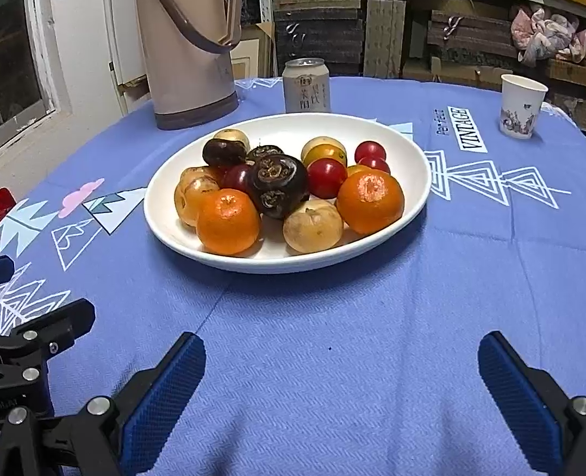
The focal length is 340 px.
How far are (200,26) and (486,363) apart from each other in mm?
544

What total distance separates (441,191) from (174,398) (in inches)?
11.47

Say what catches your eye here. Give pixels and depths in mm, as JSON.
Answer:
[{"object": "tan thermos flask", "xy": [186, 20], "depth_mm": 398}, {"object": "paper cup", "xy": [522, 104], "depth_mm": 351}, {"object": "white plate", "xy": [415, 176], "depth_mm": 275}, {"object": "blue tablecloth", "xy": [346, 401], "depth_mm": 161}, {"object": "drink can", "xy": [307, 86], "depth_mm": 413}]

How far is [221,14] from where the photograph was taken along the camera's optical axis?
1.469ft

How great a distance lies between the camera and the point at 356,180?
0.724ft

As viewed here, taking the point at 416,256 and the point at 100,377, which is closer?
the point at 100,377

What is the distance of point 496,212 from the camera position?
26.3cm

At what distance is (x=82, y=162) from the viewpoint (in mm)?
474

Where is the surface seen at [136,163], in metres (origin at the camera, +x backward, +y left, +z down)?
(-0.431, 0.225, -0.104)

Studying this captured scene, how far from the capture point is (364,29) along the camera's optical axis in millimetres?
1186

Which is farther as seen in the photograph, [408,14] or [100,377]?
[408,14]

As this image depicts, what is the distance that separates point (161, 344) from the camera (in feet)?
0.66

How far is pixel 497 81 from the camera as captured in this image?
1.07 meters

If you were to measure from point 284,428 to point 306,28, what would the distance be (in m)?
1.48

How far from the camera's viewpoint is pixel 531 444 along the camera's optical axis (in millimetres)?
57

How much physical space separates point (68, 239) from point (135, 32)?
1.53m

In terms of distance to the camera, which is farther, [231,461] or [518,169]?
[518,169]

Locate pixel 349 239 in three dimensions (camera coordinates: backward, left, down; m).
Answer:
(-0.236, -0.040, 0.001)
